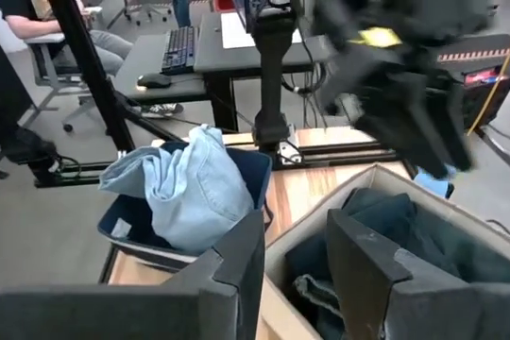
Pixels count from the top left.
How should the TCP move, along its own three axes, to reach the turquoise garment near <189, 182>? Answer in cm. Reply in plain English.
Shift 14.0 cm to the left, 14.7 cm down and 39.0 cm forward.
